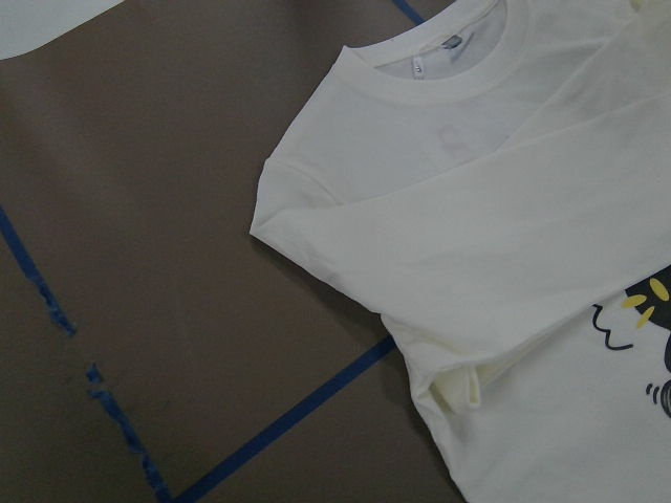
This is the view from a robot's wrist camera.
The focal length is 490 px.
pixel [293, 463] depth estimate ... 0.33 metres
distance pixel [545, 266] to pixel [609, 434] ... 0.12 metres
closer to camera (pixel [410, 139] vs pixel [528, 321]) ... pixel [528, 321]
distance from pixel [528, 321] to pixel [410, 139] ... 0.17 metres
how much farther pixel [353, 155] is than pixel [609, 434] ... 0.07 metres
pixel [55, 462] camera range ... 0.33 metres
